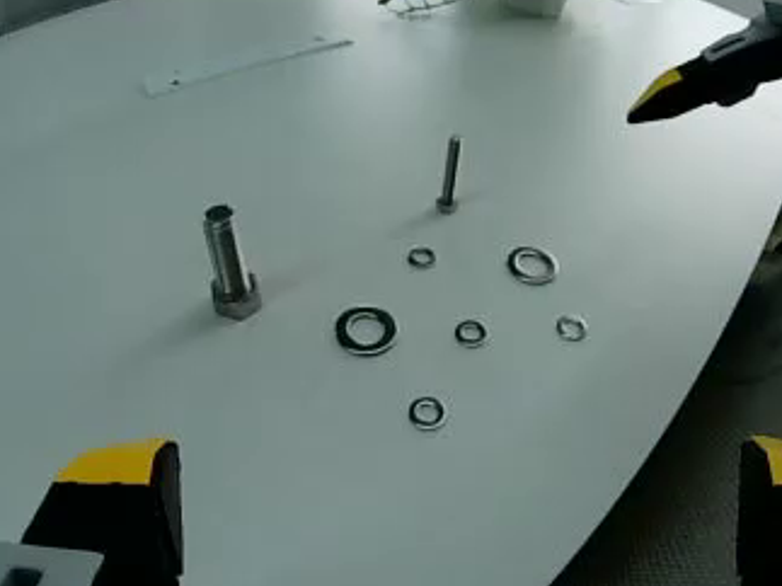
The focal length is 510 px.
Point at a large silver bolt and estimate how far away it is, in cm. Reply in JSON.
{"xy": [236, 294], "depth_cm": 26.8}
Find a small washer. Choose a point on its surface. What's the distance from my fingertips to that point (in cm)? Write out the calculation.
Where the fingertips would meet: at (460, 467), depth ≈ 11.6 cm
Small washer: at (359, 313), depth ≈ 28.7 cm
Forward = object depth − fingertip depth = 28.7 − 11.6 = 17.1 cm
Right of the fingertips ≈ -5.3 cm
Down from the fingertips ≈ -0.9 cm
Total distance = √(forward² + right² + down²) = √(17.1² + (-5.3)² + (-0.9)²) = 17.9 cm
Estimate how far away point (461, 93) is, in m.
0.558
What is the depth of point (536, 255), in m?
0.350
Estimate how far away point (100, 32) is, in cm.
67.0
